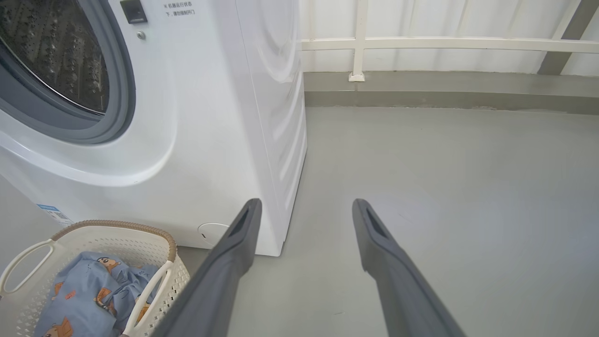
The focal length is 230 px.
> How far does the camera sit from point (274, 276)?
The camera is 46.2 centimetres from point (274, 276).
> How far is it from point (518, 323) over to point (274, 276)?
It comes to 42.5 centimetres.
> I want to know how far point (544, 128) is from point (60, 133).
It comes to 127.5 centimetres.
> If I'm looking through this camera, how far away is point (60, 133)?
Point (60, 133) sits about 35.5 centimetres away.
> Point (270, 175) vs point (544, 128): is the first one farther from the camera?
no
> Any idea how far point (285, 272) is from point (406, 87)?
About 82.3 centimetres, straight-line.
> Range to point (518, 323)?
35.3 centimetres or so.
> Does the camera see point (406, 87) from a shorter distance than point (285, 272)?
no
